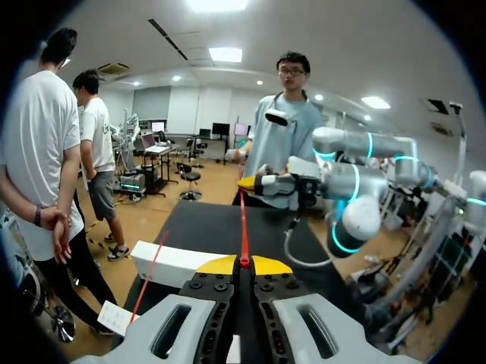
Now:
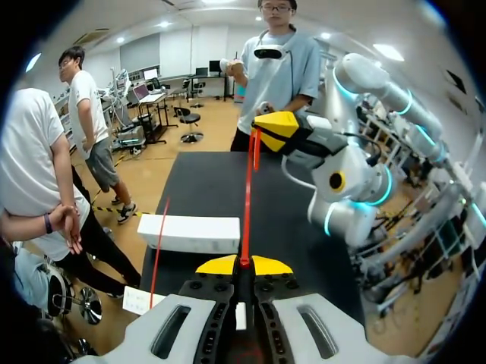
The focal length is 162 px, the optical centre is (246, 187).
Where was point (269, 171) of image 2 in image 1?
[266, 223]
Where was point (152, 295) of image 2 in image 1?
[133, 315]
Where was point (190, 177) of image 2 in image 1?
[188, 223]
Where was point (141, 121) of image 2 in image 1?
[144, 170]
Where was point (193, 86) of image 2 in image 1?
[196, 146]
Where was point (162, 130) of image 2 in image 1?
[162, 184]
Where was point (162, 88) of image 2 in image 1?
[168, 142]
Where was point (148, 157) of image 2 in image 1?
[146, 206]
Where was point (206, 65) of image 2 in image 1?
[210, 127]
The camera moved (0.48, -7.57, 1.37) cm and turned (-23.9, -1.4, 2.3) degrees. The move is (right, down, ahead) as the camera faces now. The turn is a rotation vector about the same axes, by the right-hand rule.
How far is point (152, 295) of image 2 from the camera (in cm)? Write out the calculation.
In image 1: (133, 315)
Lens distortion: too large to triangulate
Depth ≈ 24.2 cm
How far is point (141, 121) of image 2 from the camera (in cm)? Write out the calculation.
In image 1: (144, 170)
Lens distortion: too large to triangulate
Depth ≈ 197.6 cm
